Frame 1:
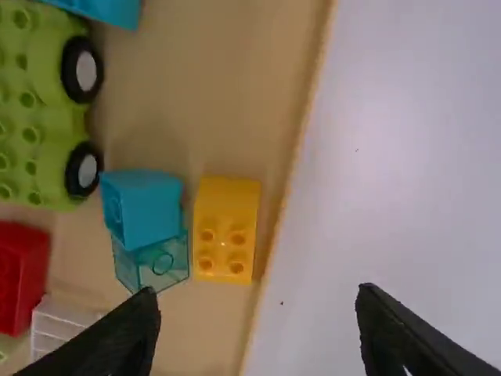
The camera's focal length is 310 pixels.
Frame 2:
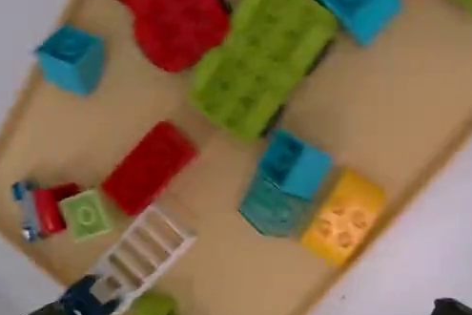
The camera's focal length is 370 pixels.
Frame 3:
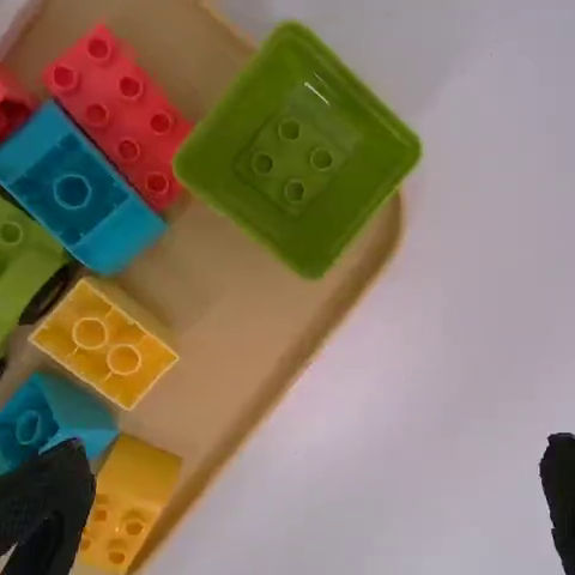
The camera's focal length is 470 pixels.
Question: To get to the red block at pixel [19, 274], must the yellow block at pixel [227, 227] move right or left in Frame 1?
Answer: left

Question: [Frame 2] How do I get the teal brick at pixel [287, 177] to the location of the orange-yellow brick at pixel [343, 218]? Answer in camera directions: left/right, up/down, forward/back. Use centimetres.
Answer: 3.7 cm right, then 2.6 cm down, then 1.0 cm forward

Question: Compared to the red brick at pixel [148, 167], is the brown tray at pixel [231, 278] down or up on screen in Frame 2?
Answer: down

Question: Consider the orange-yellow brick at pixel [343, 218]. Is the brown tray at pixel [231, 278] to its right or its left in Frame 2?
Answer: left

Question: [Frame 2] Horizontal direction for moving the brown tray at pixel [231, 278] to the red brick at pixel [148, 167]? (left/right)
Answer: left

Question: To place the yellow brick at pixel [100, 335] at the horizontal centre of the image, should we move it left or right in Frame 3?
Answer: right

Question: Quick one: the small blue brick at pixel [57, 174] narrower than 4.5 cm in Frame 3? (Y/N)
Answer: Y

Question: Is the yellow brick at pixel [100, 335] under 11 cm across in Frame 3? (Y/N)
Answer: Y

